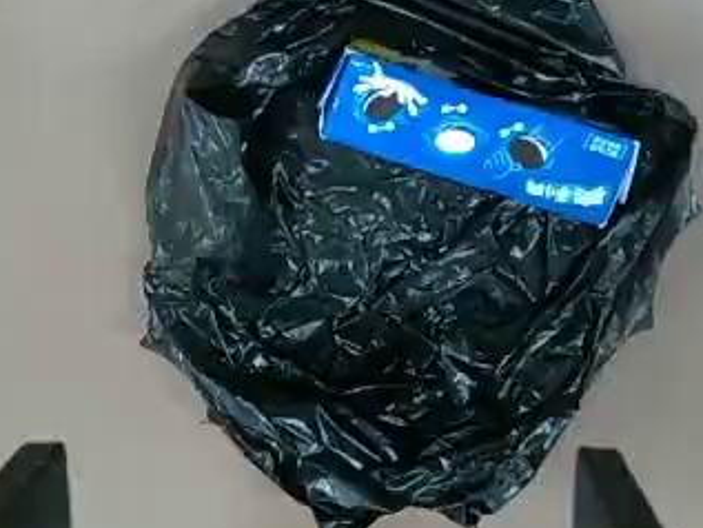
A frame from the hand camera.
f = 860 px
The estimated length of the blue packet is 18.1 cm.
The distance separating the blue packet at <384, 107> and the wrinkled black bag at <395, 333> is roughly 17.7 cm.
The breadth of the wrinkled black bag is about 33.5 cm.
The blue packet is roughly 5.3 cm across.
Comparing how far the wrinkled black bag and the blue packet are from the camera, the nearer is the blue packet.
